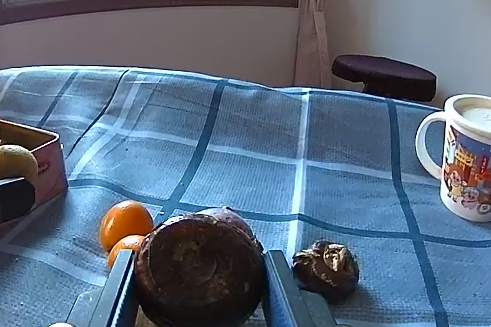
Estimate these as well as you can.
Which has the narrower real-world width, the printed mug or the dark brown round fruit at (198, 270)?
dark brown round fruit
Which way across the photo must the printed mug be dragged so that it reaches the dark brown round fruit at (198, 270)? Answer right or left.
left
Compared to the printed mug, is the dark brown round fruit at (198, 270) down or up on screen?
down
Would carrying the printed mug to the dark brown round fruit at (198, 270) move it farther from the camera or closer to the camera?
closer
